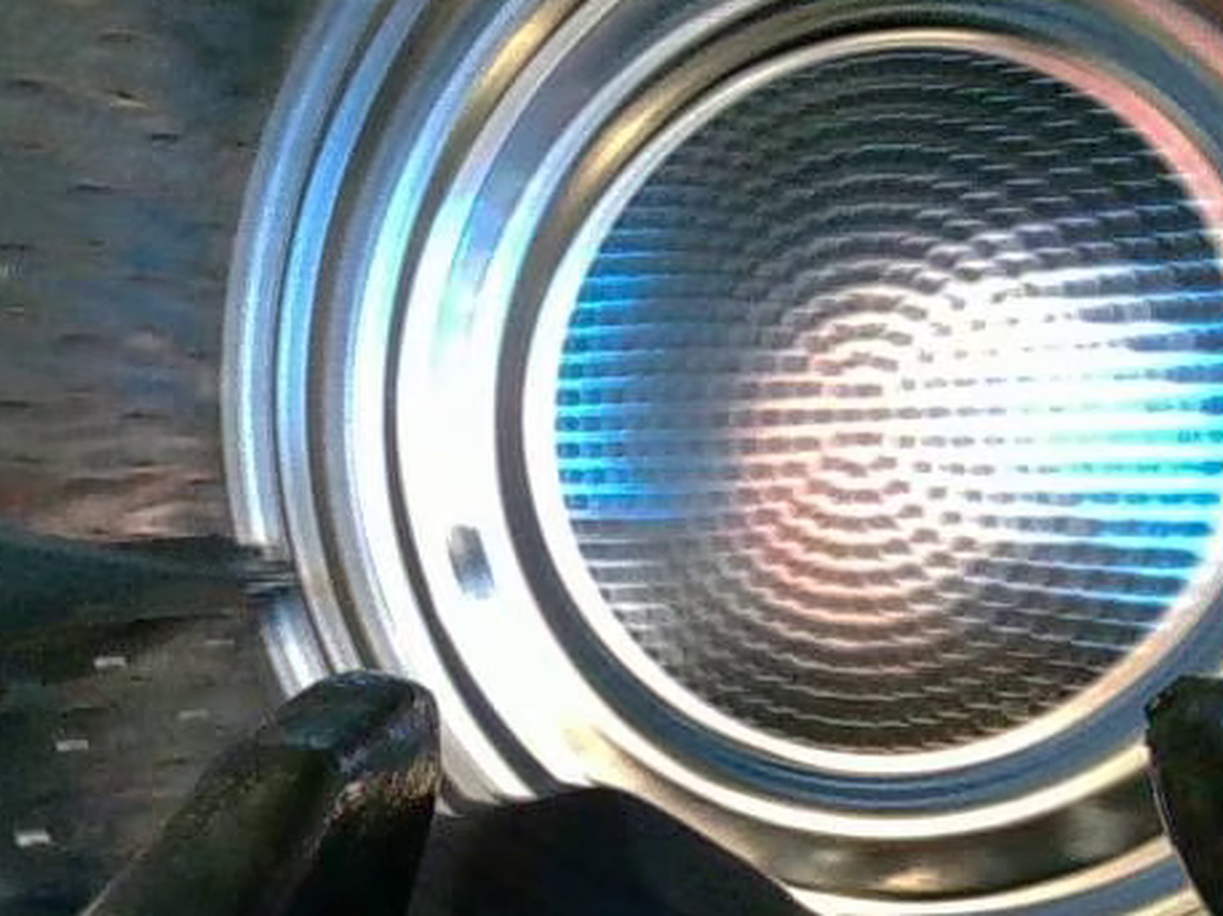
Input: Compared to 20 cm, is the perforated grille at [903, 380] wider?
Output: yes
